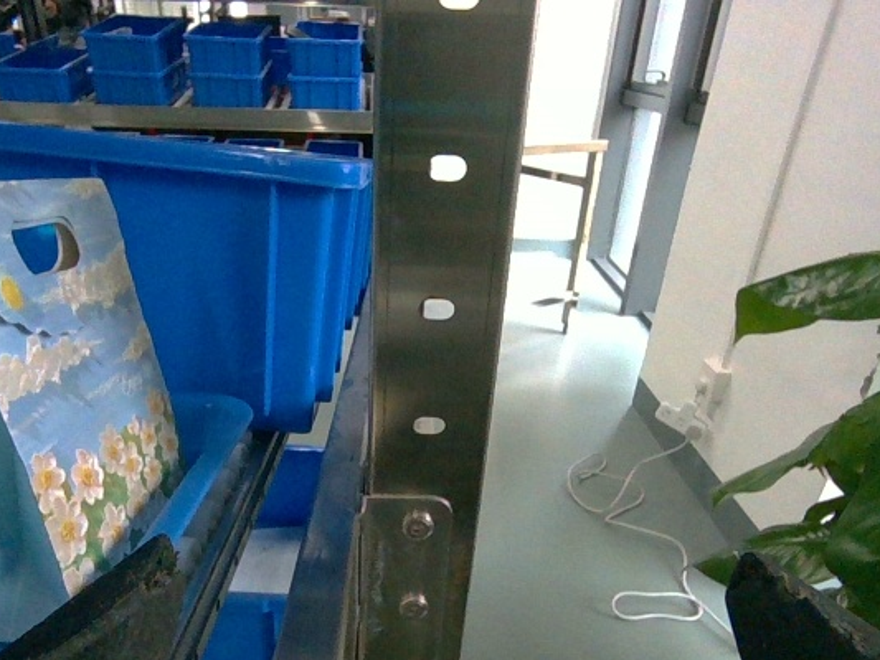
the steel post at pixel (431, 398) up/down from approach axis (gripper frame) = 6.1 cm down
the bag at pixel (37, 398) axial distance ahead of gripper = 11.7 cm
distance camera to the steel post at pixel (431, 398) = 26.9 cm
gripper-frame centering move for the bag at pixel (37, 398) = 13.3 cm left, 3.9 cm down
